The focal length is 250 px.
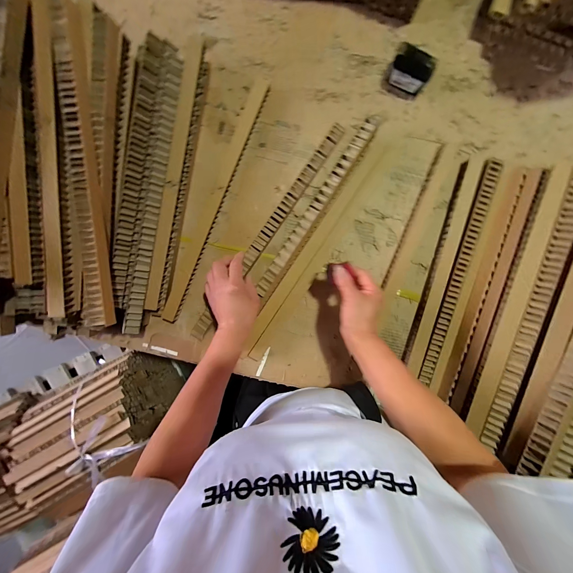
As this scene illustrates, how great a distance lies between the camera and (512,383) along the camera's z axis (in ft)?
1.368

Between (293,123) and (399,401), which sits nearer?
(399,401)

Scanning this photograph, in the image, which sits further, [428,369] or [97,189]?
[428,369]

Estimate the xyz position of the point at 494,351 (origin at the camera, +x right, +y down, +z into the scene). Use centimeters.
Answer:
(35.8, 11.1, 43.5)

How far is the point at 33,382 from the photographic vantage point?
1085mm

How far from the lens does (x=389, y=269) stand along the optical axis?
51.9 centimetres

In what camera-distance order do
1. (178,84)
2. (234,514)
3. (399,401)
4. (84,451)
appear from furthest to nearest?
(84,451), (178,84), (399,401), (234,514)

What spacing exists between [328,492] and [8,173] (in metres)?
0.606

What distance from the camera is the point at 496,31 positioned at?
1.608ft

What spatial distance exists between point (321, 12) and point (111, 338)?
0.771 meters

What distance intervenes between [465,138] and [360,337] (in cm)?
46.2

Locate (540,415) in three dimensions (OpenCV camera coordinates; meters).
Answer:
(0.383, 0.195, 0.381)

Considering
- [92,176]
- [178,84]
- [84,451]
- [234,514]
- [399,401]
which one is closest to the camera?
[234,514]

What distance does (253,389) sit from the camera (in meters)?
0.647

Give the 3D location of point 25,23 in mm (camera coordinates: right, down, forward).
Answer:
(-393, -396, 381)

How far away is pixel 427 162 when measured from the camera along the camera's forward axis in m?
0.509

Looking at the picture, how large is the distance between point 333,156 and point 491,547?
0.553 metres

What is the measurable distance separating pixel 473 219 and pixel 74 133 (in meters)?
0.705

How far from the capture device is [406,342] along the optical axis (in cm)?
53.2

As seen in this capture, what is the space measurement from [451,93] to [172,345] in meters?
0.772

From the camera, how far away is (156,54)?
0.457m

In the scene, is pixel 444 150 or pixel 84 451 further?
pixel 84 451

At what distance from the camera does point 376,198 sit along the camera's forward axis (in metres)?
0.513
